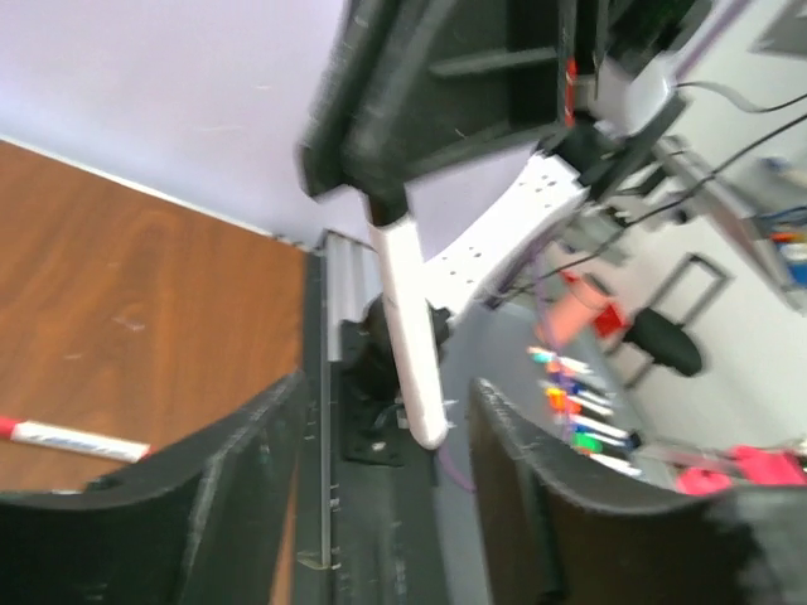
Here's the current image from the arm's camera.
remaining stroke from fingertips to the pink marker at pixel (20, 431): 8.8 centimetres
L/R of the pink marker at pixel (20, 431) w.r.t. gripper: left
